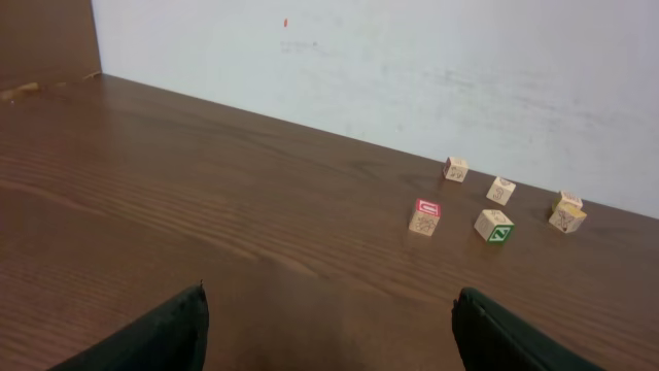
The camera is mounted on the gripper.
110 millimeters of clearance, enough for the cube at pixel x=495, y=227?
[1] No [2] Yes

[2]

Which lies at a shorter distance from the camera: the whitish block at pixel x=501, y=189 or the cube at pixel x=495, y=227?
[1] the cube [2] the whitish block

[1]

